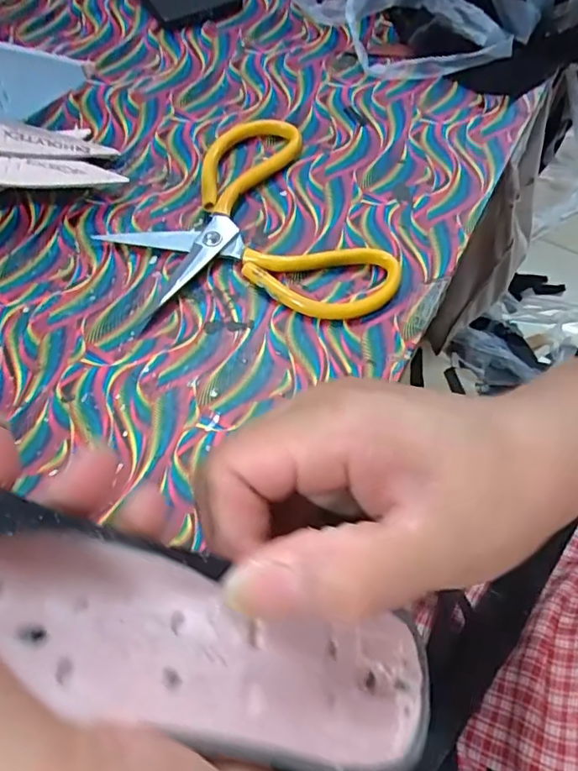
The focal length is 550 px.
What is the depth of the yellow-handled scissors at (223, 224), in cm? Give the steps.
Opposite edges: (95, 236), (399, 284)
Real size across the view ≈ 20.2 cm
Size in pixels = √((399 - 95)² + (284 - 236)²) = 308 px
Distance from the camera = focal length · real size / size in pixels = 550 · 20.2 / 308 = 36.1 cm
